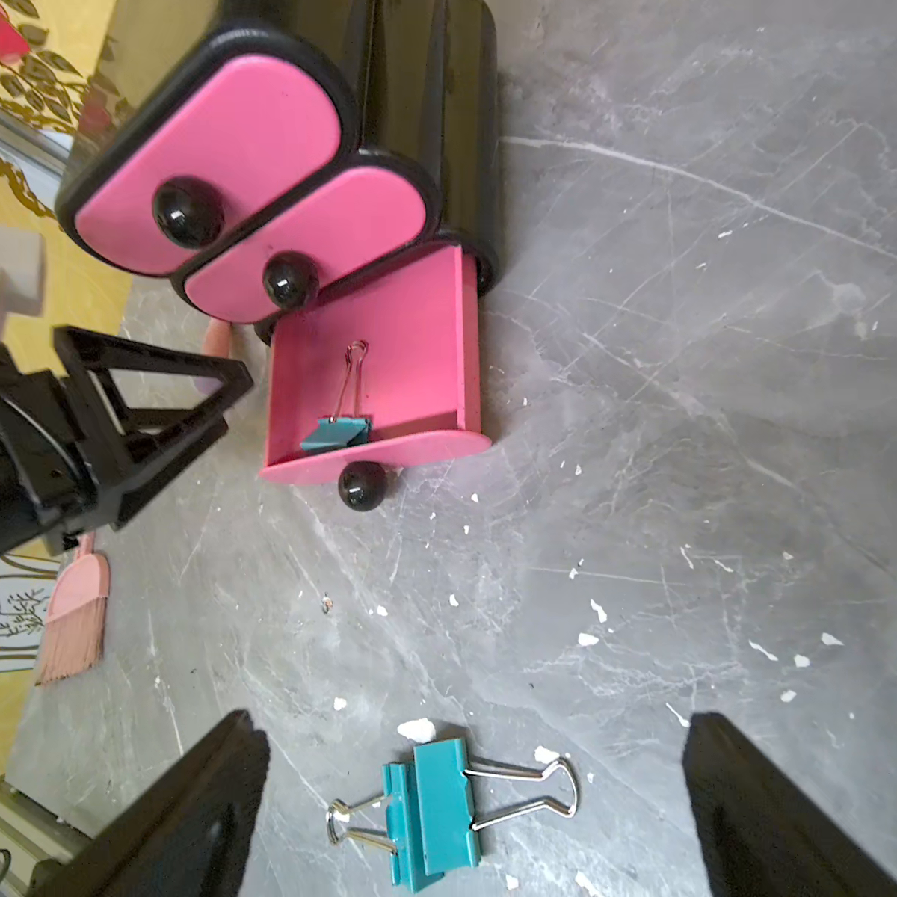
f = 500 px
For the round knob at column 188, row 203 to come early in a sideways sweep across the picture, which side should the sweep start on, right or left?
left

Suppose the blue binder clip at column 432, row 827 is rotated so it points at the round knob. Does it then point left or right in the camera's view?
left

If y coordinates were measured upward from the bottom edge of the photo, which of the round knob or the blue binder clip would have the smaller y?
the blue binder clip

